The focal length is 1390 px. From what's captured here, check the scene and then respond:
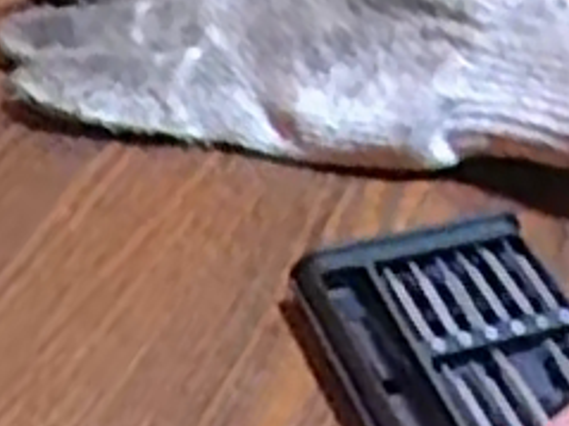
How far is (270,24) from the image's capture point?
425 millimetres

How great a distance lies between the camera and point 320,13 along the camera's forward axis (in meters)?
0.427

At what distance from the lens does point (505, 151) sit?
403mm

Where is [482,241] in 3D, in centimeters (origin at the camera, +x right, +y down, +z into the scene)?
(5.2, 0.8, 36.8)

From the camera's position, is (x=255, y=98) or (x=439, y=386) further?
(x=255, y=98)

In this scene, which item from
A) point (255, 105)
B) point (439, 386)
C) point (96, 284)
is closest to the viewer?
point (439, 386)

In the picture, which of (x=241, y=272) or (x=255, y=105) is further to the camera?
(x=255, y=105)

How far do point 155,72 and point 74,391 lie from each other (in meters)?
0.118

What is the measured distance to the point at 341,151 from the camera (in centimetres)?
40.6

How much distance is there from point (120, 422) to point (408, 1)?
0.170m

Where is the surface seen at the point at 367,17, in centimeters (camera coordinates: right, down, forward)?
(2.6, -6.0, 42.7)

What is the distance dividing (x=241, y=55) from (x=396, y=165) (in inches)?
2.30

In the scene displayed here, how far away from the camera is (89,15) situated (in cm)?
44.1

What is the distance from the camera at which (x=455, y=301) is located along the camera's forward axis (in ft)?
1.157

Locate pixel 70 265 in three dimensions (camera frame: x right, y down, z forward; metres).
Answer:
(-0.057, 0.014, 0.371)

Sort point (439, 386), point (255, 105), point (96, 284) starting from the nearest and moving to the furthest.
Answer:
point (439, 386), point (96, 284), point (255, 105)

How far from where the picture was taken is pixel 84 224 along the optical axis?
38.3 cm

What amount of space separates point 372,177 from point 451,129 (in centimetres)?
2.7

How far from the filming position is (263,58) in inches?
16.46

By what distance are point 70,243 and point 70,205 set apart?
0.047ft

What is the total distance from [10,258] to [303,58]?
4.28 inches

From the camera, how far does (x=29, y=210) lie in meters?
0.386
